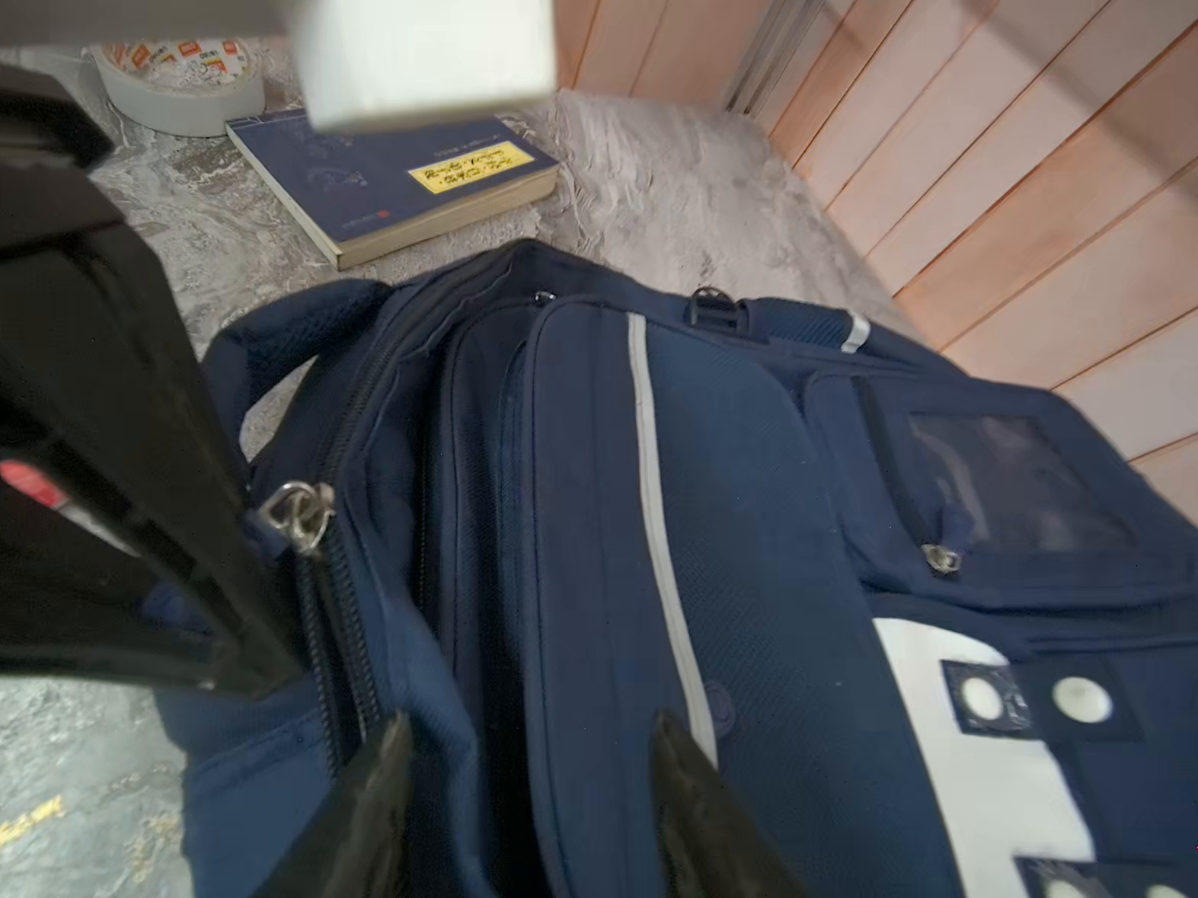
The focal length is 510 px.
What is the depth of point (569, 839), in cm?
11.6
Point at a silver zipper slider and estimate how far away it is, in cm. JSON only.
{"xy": [299, 509], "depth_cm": 10.4}
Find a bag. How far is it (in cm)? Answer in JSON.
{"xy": [710, 509], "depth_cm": 19.5}
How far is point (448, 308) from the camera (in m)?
0.181
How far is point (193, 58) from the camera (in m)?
0.337
